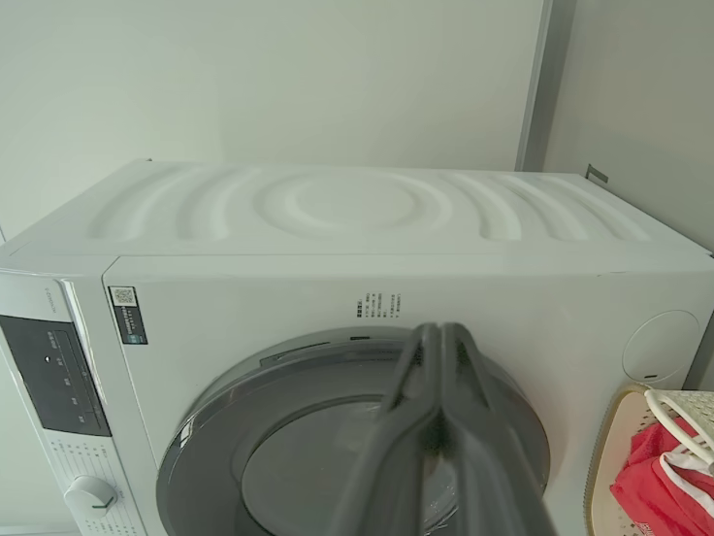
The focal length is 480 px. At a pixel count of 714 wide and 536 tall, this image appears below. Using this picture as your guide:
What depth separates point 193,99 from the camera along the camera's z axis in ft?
2.912

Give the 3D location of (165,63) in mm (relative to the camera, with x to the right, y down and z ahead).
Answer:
(-309, -330, 863)

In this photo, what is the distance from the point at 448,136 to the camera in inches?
37.20

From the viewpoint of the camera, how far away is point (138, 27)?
0.843 meters

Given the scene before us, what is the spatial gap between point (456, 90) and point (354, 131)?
0.669ft

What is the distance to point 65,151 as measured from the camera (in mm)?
914

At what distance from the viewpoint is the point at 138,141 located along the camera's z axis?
91.1cm

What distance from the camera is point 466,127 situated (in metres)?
0.939

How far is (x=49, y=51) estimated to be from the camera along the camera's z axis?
0.851 m

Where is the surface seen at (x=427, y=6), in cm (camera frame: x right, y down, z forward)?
(12.1, -44.2, 85.2)

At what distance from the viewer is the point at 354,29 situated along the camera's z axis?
0.860 metres

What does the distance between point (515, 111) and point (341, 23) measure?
13.76 inches

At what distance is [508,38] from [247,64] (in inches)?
18.03

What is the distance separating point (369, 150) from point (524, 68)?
325 millimetres

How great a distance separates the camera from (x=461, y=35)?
0.871 meters

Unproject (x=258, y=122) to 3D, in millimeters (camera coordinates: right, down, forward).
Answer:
(-171, -252, 906)
